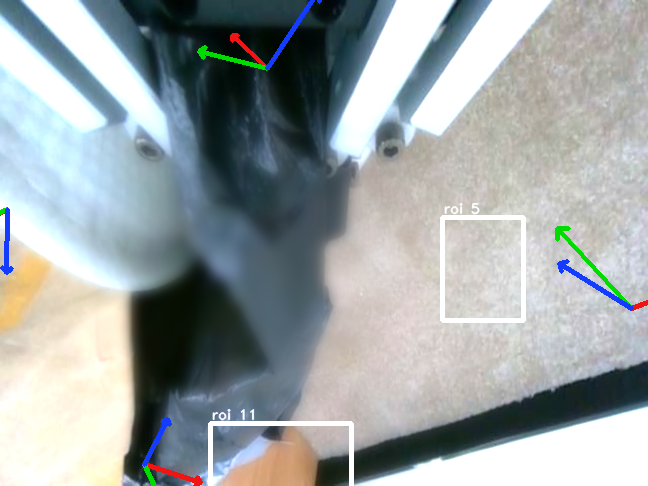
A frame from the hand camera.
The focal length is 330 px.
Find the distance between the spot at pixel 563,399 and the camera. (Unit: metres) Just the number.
0.534
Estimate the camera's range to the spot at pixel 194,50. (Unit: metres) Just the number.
0.071
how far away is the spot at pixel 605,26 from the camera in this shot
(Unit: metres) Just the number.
0.335
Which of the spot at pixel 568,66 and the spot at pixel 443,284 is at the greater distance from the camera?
spot at pixel 443,284
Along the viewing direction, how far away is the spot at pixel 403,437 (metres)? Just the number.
0.667
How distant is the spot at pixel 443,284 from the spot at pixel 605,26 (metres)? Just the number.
0.294
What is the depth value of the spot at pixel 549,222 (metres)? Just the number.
0.434
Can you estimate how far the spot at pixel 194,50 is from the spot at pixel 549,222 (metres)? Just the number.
0.490
